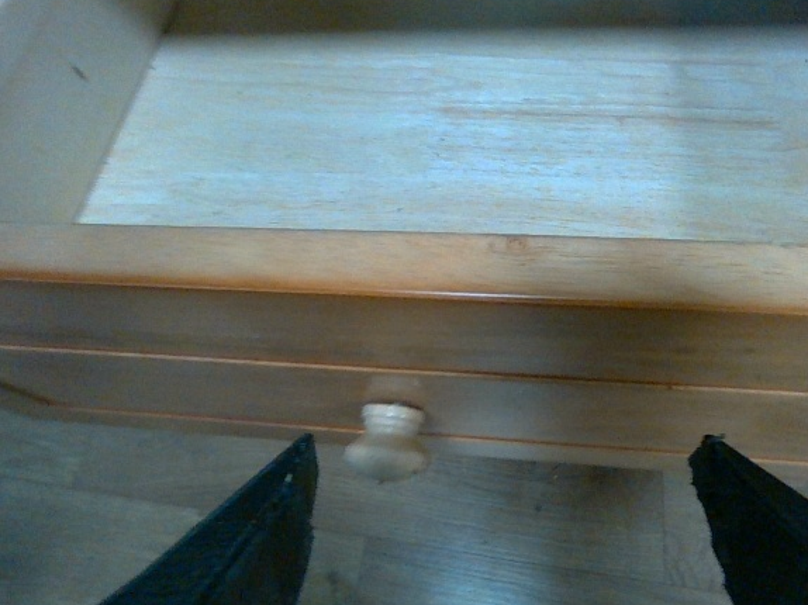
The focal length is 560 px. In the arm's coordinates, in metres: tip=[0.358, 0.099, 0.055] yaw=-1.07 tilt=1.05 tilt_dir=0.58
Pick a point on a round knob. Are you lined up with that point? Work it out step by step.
Round knob: pixel (389, 453)
Where the gripper would land if lowered vertically: (528, 596)
Offset right in the image: about -0.031 m
Offset up in the image: about 0.014 m
Image right, in the arm's axes = (cos(yaw), sin(yaw)) = (cos(-1.07), sin(-1.07)) = (0.480, -0.877)
Image up, in the arm's axes = (-sin(yaw), cos(yaw)) = (0.877, 0.480)
Move = offset right * image right + offset up * image up = -0.031 * (0.480, -0.877) + 0.014 * (0.877, 0.480) = (-0.003, 0.034) m
Target = tip + move = (0.358, 0.099) + (-0.003, 0.034) = (0.355, 0.133) m
Length of the move = sqrt((-0.003)^2 + 0.034^2) = 0.034 m
Lined up (within 0.02 m)? 0.034 >= 0.02, so no
